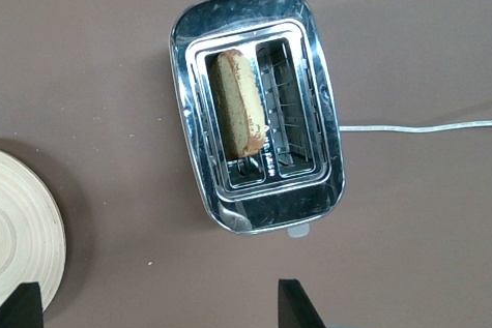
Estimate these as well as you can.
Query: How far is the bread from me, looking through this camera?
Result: 38.2 cm
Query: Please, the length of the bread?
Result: 10.4 cm
